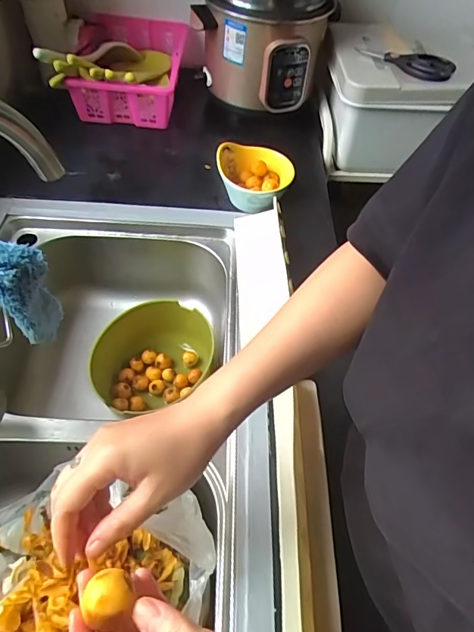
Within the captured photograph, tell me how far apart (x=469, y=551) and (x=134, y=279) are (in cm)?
67.7

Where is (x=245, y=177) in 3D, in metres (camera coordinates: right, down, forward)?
(0.015, -0.239, 0.749)

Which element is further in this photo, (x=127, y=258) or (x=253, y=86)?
(x=253, y=86)

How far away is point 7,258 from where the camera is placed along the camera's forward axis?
30.6 cm

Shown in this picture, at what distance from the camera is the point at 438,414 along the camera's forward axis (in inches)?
9.53

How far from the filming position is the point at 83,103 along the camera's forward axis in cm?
78.7

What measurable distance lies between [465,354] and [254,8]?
75.2 cm

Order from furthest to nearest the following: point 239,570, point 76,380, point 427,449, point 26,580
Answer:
point 76,380 → point 239,570 → point 26,580 → point 427,449

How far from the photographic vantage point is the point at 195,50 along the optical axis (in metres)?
0.80

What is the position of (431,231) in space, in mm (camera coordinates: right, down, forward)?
(122, -53, 272)

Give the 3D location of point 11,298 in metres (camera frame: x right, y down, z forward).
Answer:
(-0.163, -0.012, 0.313)

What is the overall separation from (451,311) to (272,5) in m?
0.71

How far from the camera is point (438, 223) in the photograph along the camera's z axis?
0.875ft

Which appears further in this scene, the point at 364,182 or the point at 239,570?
the point at 364,182

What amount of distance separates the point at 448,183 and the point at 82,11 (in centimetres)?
90.5

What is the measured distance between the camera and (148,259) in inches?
29.82

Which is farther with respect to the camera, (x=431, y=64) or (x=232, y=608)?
(x=431, y=64)

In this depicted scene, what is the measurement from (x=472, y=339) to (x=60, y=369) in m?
0.77

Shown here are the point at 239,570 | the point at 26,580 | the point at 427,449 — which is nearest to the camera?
the point at 427,449

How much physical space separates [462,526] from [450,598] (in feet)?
0.14

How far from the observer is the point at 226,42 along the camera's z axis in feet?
2.55

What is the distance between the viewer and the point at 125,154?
792 mm

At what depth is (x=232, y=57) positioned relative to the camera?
2.619ft
